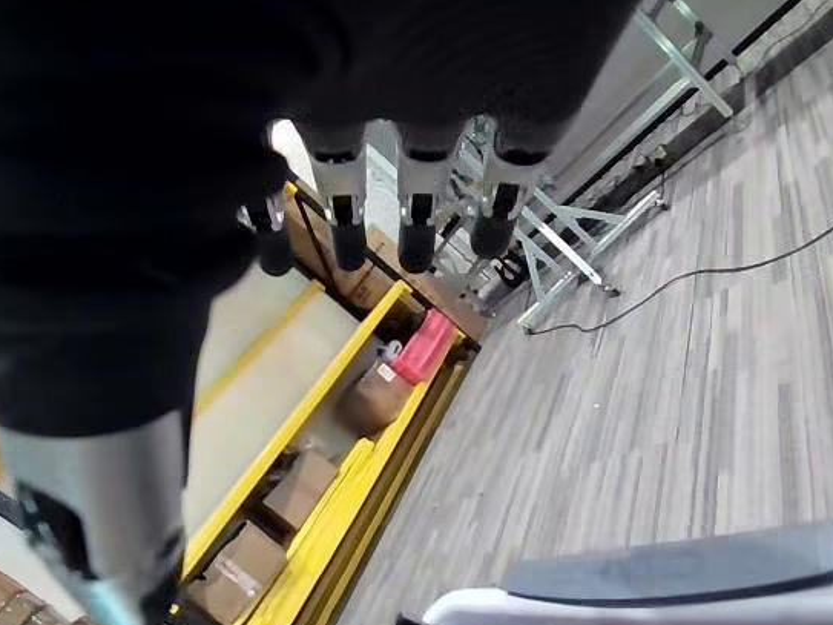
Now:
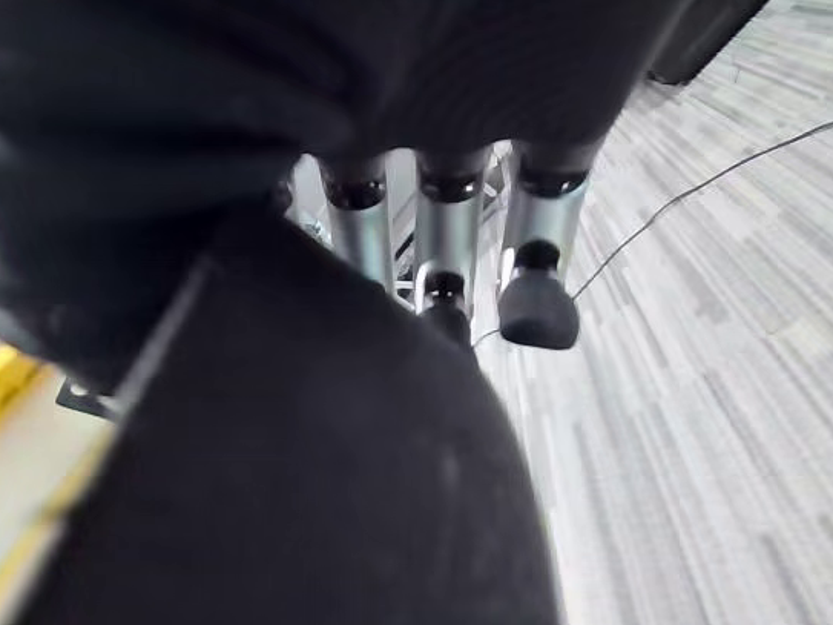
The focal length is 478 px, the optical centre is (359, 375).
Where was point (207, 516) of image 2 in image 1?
on the gripper
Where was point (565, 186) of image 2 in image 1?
on the gripper
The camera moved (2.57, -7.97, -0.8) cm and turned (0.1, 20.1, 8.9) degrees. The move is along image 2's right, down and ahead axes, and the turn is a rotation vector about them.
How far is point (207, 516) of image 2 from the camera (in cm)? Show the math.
Match in image 1: it moves with the camera, so can't triangulate
Estimated depth ≈ 5.3 cm
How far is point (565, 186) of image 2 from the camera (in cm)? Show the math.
Match in image 1: it moves with the camera, so can't triangulate
Estimated depth ≈ 10.7 cm
